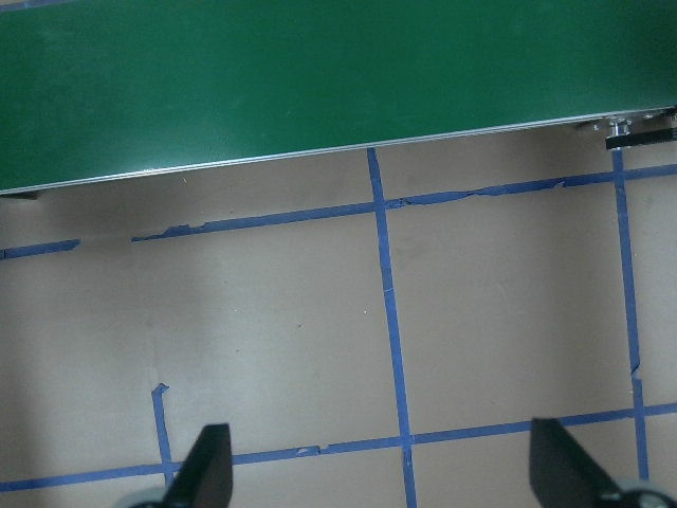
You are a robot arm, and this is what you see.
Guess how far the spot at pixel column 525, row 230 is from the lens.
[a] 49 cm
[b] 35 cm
a

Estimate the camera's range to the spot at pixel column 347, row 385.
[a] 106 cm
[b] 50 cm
b

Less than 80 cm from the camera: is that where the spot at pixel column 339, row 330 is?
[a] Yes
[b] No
a

